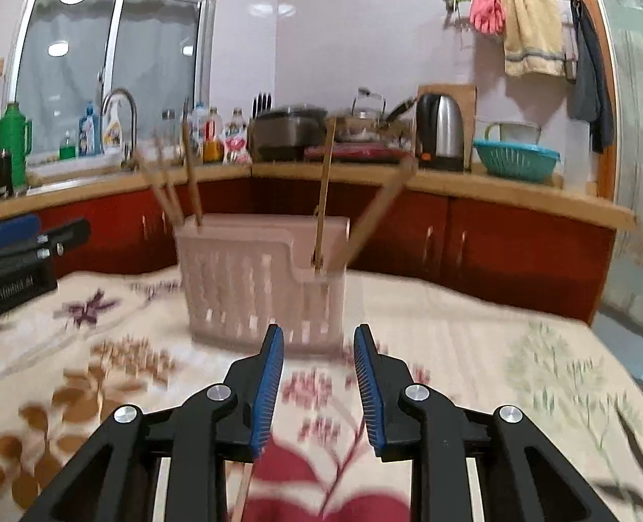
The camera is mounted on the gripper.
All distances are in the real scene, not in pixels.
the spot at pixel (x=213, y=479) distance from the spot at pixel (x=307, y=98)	1.761 meters
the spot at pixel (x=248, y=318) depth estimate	0.327 meters
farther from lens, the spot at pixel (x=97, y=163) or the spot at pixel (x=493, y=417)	The spot at pixel (x=97, y=163)
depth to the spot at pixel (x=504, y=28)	0.729 meters
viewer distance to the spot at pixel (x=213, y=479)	0.049 meters
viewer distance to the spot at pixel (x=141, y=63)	1.222 meters
